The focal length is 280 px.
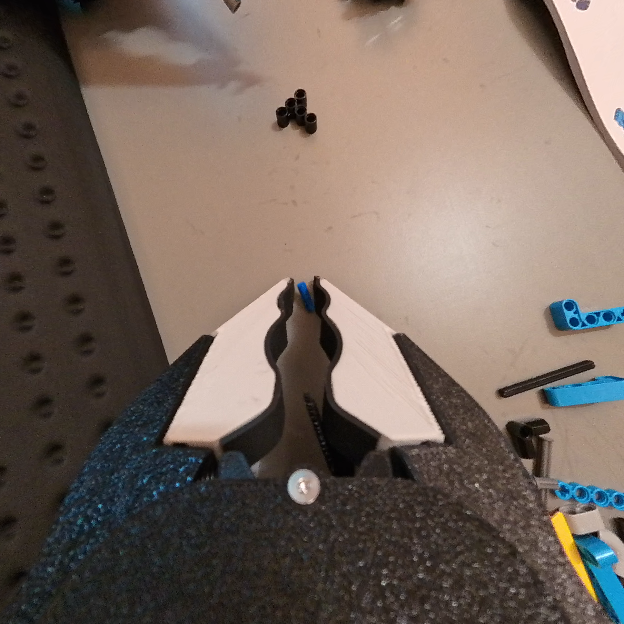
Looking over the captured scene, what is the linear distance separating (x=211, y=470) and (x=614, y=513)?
186 millimetres

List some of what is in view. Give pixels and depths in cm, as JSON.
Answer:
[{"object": "tiny blue pin", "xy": [306, 296], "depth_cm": 15.2}, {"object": "dimpled dark mat", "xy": [30, 264], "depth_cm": 13.8}]

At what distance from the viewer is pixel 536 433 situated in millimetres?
134

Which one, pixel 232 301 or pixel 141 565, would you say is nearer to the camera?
pixel 141 565

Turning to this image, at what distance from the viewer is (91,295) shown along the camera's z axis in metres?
0.14

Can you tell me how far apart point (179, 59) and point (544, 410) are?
11.82 inches

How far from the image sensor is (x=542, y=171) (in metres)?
0.16

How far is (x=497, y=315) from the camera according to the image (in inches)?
5.86

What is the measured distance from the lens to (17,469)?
121 millimetres

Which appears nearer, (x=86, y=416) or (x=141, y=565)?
(x=141, y=565)

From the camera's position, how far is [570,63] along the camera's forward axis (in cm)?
16.3

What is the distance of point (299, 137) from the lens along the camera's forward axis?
169 mm

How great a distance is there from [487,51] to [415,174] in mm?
95

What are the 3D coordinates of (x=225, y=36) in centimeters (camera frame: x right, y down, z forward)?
(-5.8, -18.5, 18.2)

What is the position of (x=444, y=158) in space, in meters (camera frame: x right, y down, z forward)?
(0.078, -0.091, 0.163)

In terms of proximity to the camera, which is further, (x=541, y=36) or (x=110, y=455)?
(x=541, y=36)

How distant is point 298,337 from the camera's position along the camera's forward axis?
0.15 metres

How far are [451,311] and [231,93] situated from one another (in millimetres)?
191
